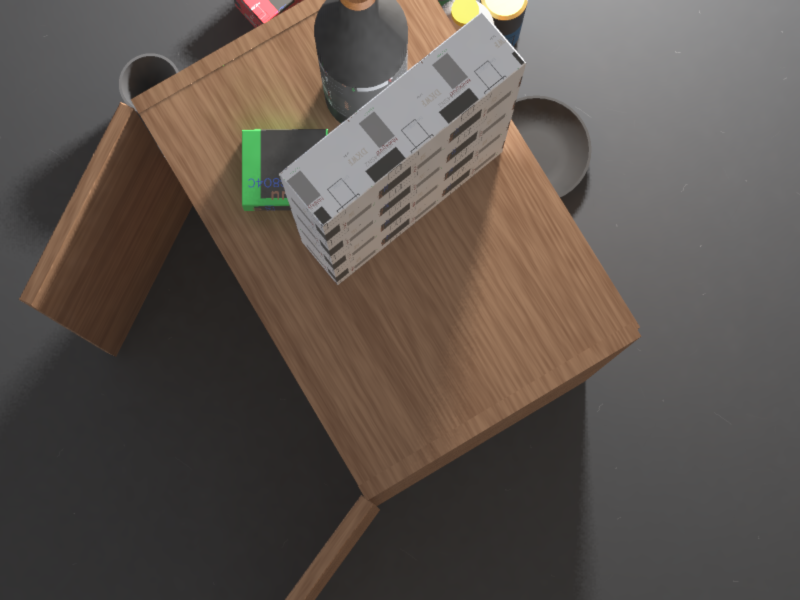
How far is the box seen at [405, 149] from the surface at [522, 23]? Answer: 82 centimeters.
how far away is the surface at [465, 396] from the camera in this shot Answer: 147 centimeters.
Does the surface at [569, 112] appear closer to the camera than the box seen at [405, 149] in this picture? Answer: No.
Would you say the surface at [542, 350] or the surface at [568, 102] is farther from the camera? Answer: The surface at [568, 102].
Say how far the surface at [542, 350] is from the surface at [148, 291]. Answer: 62 centimeters.
